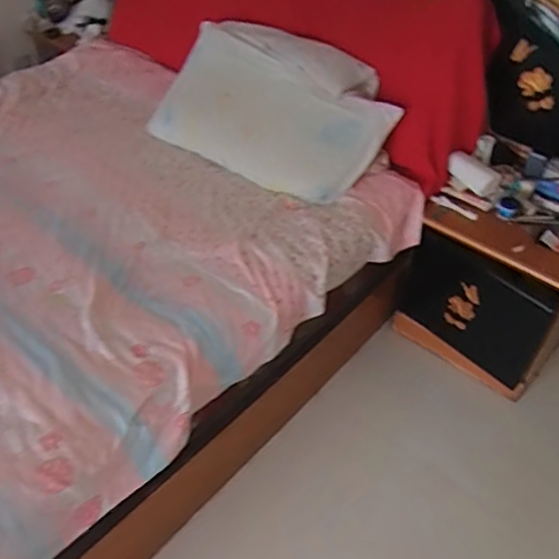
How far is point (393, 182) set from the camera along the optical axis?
157.1 centimetres

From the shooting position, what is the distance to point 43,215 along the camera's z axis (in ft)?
4.868

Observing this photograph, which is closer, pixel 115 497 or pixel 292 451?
pixel 115 497

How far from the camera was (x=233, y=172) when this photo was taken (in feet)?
5.576

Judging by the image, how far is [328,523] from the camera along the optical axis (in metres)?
1.654

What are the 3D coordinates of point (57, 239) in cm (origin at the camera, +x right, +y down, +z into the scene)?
(-54.1, -9.8, 143.1)

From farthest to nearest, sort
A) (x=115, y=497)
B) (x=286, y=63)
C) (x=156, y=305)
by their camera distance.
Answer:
1. (x=286, y=63)
2. (x=156, y=305)
3. (x=115, y=497)

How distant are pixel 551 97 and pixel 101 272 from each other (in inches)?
47.82

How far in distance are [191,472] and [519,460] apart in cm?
95.1

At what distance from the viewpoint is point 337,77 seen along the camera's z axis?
152.5 centimetres

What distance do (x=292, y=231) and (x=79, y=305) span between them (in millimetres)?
529

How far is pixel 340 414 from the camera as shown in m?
1.696

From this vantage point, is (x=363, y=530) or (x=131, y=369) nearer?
(x=131, y=369)

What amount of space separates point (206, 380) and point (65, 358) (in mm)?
288

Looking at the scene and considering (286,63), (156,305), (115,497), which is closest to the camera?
(115,497)

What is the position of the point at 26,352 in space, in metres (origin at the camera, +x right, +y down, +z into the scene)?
(-0.505, 0.145, 1.171)

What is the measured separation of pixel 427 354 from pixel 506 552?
579 millimetres

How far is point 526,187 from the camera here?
1.574m

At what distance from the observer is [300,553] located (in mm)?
1642

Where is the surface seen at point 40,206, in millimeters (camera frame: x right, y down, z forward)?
(-615, -187, 1511)

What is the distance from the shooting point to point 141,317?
1271 millimetres

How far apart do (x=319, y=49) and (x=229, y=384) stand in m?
0.881
